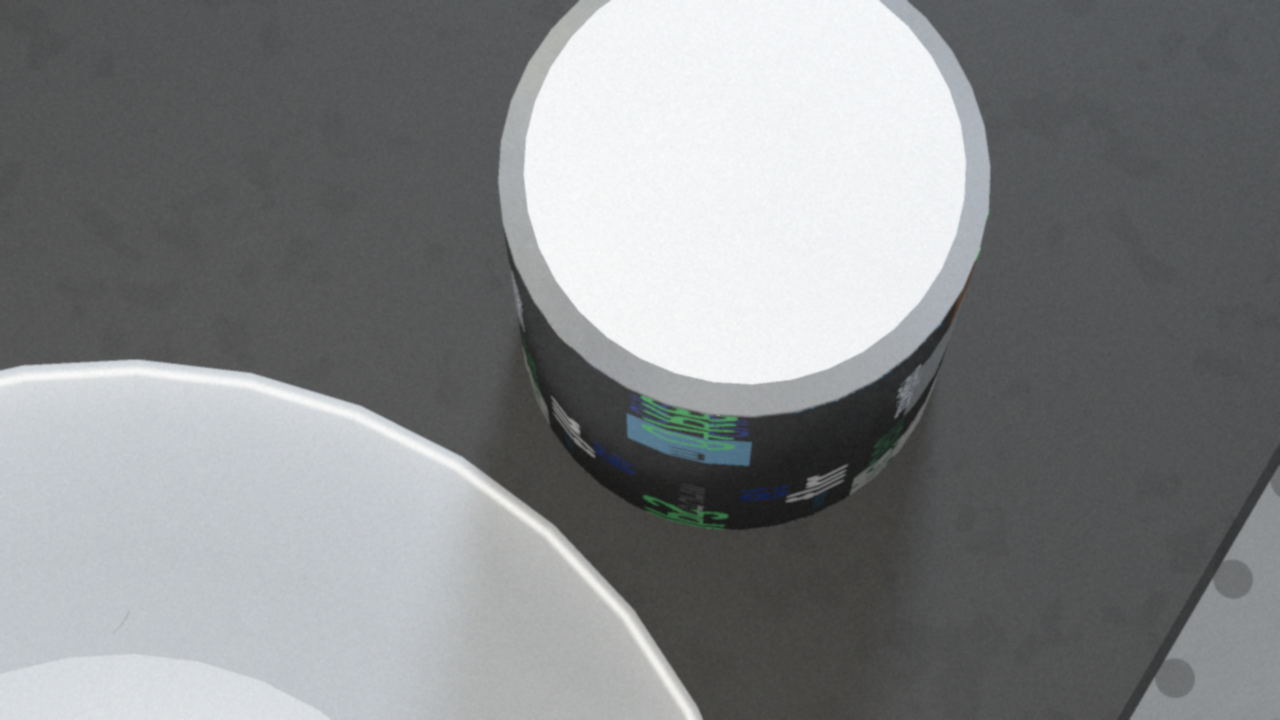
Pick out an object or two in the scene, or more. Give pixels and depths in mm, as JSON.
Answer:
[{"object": "can", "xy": [740, 244], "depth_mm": 574}]

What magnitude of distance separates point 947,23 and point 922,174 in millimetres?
125

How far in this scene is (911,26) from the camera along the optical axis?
581mm

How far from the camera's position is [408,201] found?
689mm

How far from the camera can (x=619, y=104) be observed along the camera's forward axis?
57.8cm

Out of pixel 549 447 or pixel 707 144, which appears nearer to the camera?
pixel 707 144

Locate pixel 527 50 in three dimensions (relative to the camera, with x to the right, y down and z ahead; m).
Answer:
(-0.020, -0.056, 0.695)

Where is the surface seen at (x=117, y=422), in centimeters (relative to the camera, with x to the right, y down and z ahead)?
(-8.9, 1.1, 66.0)

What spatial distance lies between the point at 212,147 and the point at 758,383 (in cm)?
16.0

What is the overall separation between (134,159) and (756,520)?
13.0cm

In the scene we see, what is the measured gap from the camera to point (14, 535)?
26.14 inches

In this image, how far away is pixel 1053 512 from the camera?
67.6cm

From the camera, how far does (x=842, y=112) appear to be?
1.895 ft

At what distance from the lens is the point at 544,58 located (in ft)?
1.909

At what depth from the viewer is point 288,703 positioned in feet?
2.185

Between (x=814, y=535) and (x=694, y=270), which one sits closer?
(x=694, y=270)

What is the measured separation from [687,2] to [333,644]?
145 mm

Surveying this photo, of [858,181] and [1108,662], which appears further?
[1108,662]
